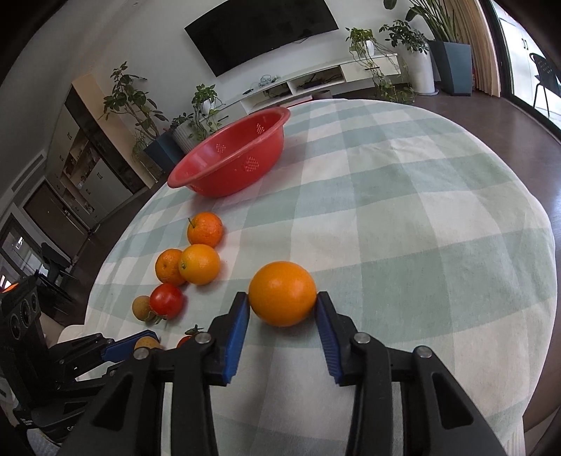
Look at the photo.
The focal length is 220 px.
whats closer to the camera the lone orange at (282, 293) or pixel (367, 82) Of the lone orange at (282, 293) and pixel (367, 82), the lower depth value goes to the lone orange at (282, 293).
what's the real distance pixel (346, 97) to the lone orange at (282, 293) The Euclidean distance from pixel (346, 97) to the lone orange at (282, 293) measures 219.5 centimeters.
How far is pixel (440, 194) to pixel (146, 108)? Going straight from pixel (440, 194) to pixel (146, 108) covers 286.5 centimeters.
